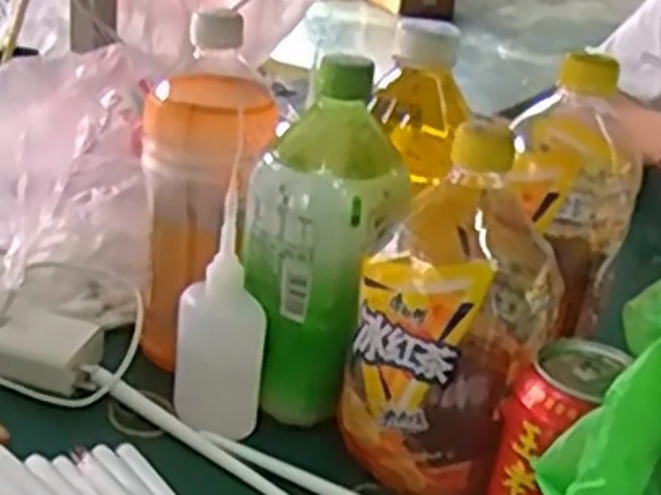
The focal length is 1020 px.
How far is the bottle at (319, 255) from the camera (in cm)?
57.5
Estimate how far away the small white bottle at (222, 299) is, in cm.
57.3
